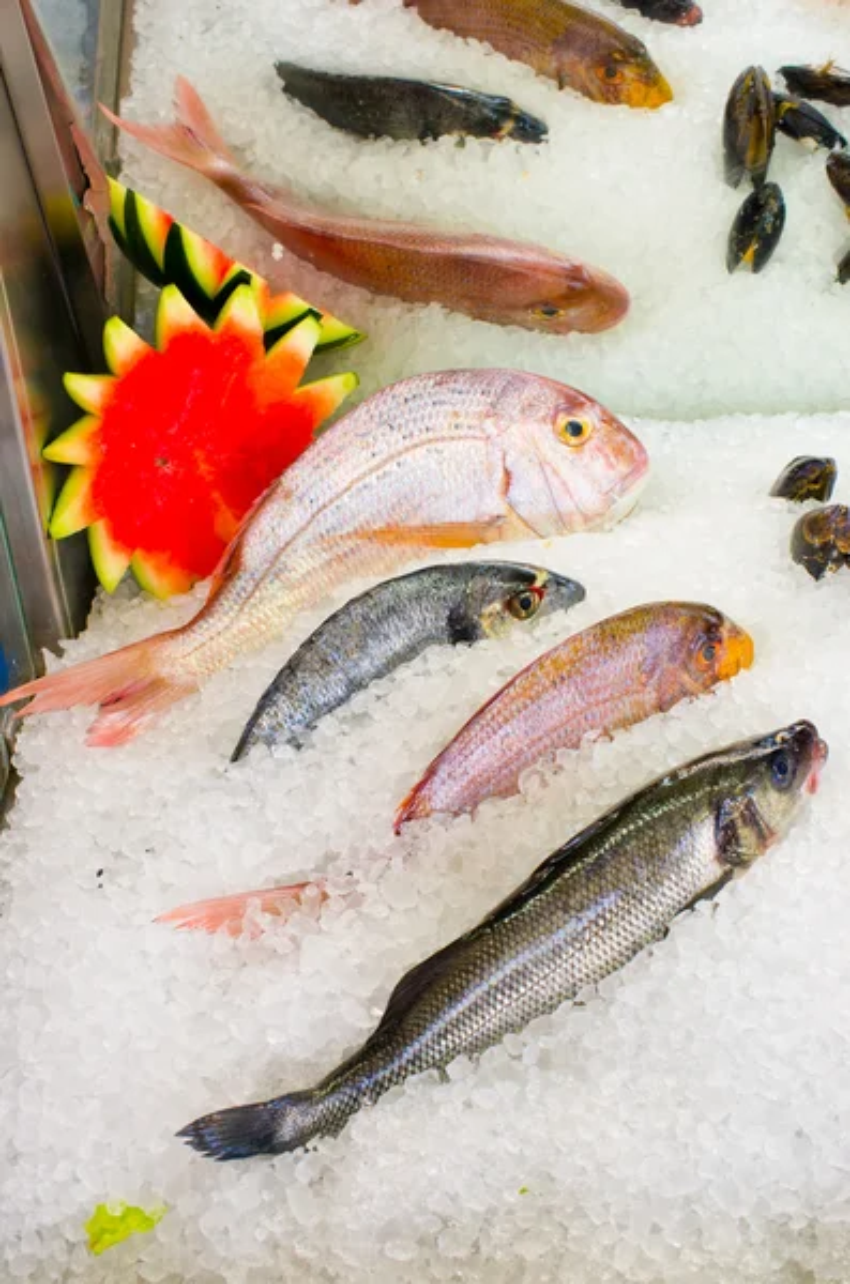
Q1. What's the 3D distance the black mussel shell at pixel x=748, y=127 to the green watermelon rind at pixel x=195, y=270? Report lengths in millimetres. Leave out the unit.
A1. 406

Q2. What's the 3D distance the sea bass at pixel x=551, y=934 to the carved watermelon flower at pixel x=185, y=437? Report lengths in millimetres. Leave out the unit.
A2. 447

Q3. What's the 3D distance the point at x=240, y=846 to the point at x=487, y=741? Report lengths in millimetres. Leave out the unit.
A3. 153

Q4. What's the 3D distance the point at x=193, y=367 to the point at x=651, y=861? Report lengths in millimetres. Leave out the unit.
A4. 472

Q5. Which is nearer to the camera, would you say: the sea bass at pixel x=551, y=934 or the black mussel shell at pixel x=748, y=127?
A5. sea bass

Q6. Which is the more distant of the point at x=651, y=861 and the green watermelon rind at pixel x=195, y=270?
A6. green watermelon rind at pixel x=195, y=270

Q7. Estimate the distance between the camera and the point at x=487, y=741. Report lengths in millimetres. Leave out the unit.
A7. 1060

